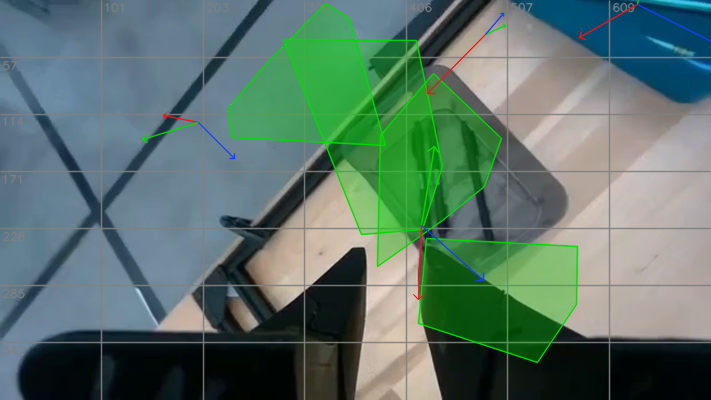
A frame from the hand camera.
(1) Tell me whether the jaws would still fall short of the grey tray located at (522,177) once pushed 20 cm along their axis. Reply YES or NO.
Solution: YES
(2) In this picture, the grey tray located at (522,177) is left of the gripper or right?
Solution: right
